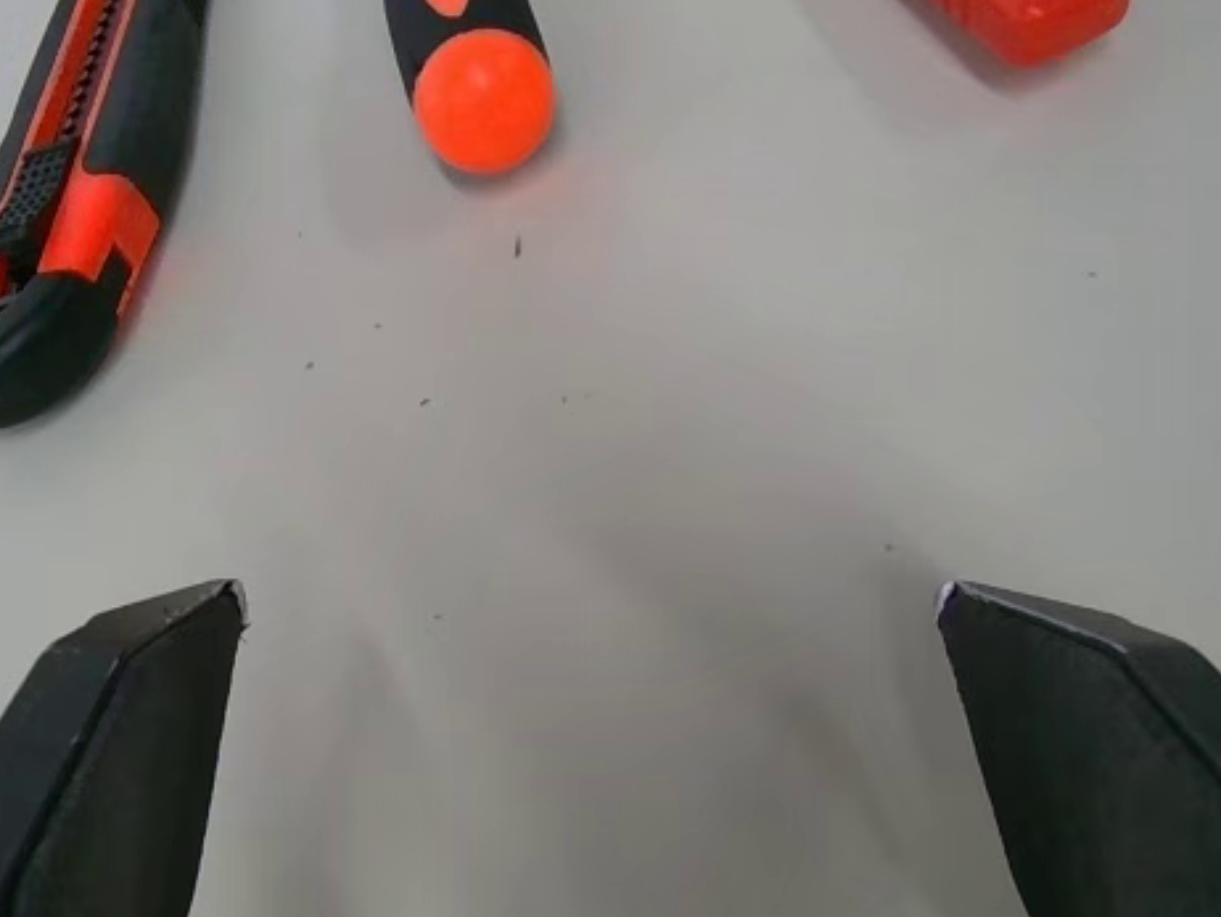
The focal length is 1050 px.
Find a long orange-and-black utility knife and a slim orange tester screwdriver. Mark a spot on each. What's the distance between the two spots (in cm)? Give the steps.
Long orange-and-black utility knife: at (72, 204), depth ≈ 17.1 cm
Slim orange tester screwdriver: at (461, 14), depth ≈ 15.0 cm
Difference across the image ≈ 6.8 cm
Depth difference = 17.1 - 15.0 = 2.1 cm
Total distance = √(difference across the image² + depth difference²) = √(6.8² + 2.1²) = 7.1 cm
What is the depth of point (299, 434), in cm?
14.8
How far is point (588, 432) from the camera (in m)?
0.132
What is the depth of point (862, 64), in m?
0.143
